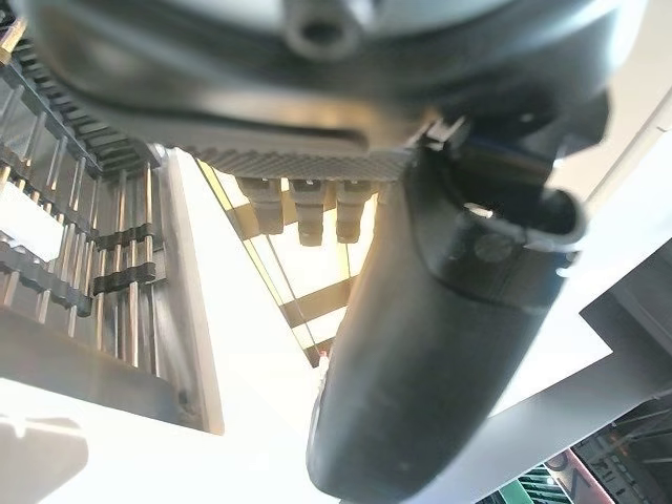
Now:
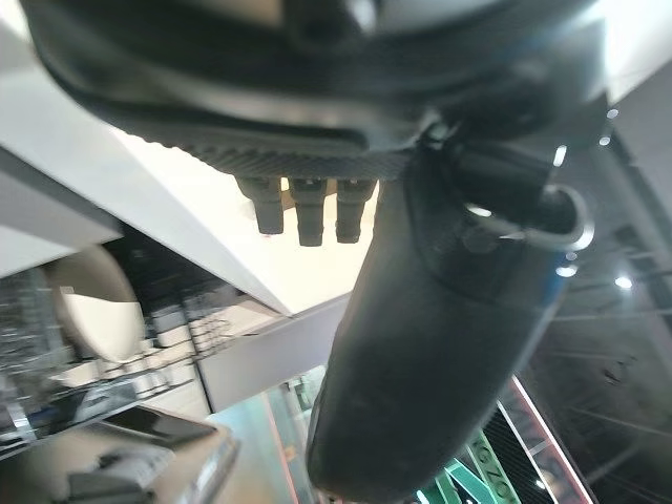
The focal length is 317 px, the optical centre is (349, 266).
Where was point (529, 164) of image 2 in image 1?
on the gripper
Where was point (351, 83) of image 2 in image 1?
on the gripper
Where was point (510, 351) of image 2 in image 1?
on the gripper
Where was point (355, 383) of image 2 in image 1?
on the gripper
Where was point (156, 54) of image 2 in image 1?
on the gripper
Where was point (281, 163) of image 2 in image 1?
on the gripper
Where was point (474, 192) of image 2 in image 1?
on the gripper
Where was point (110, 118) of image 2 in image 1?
on the gripper
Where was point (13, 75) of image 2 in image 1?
out of view
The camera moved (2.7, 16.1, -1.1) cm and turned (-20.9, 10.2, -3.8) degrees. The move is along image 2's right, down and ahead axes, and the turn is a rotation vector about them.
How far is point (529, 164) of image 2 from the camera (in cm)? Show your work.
Match in image 1: it moves with the camera, so can't triangulate
Depth by eye ≈ 5.3 cm
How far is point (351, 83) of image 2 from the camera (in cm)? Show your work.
Match in image 1: it moves with the camera, so can't triangulate
Depth by eye ≈ 4.6 cm
